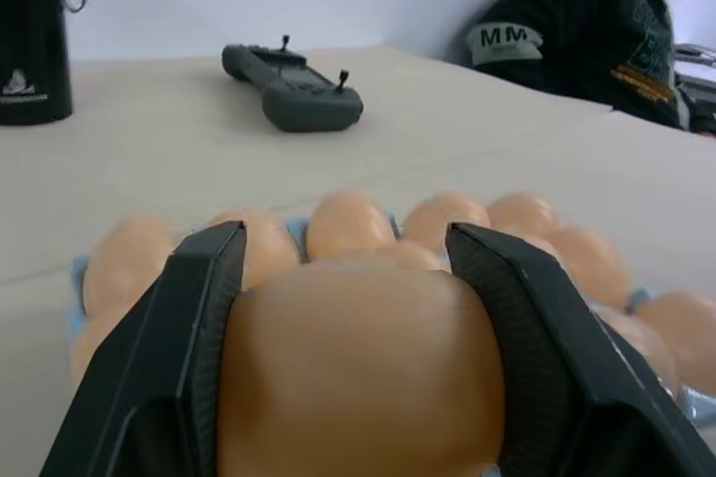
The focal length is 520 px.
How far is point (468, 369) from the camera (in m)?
0.073
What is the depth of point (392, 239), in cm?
22.4
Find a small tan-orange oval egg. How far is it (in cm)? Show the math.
Pixel: (347, 222)
Edges: (308, 230), (385, 214)
Apparent size = sqrt((385 - 308)**2 + (230 - 214)**2) = 79 px
Actual size ~ 3.5 cm
Distance from the camera = focal length * actual size / apparent size = 520 * 3.5 / 79 = 23.0 cm
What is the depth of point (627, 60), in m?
0.883
